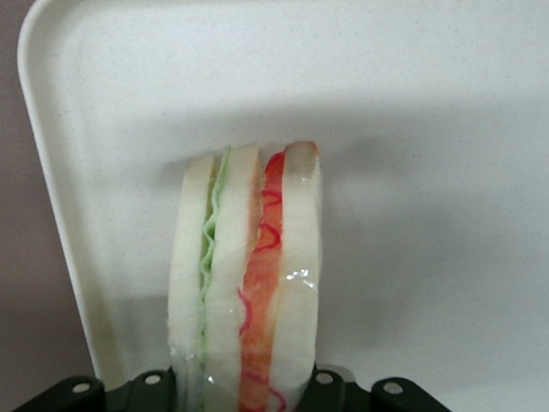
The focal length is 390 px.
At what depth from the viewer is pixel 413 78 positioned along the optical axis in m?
0.161

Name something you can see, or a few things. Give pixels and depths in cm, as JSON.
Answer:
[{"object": "tray", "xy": [443, 103], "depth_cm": 16.4}, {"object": "sandwich", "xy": [245, 297], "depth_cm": 11.1}]

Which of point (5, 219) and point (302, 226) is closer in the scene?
point (302, 226)

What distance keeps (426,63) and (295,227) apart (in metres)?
0.092

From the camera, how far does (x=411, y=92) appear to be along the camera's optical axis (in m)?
0.162

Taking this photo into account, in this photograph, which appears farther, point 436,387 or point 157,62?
point 436,387

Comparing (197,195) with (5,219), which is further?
(5,219)

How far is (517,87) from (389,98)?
0.054 meters

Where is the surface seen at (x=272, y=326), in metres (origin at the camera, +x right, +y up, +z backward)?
(0.000, -0.033, -0.106)

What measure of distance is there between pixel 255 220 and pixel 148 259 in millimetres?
74

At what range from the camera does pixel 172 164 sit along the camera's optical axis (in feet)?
0.551

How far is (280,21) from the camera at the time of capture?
0.504 ft

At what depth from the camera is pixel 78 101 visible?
0.159 m

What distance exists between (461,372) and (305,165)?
14.9 cm

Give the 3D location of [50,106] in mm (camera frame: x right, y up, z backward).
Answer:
(-89, 39, -158)

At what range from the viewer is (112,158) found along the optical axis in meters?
0.166

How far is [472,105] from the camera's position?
6.48 inches

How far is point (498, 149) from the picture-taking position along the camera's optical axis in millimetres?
170
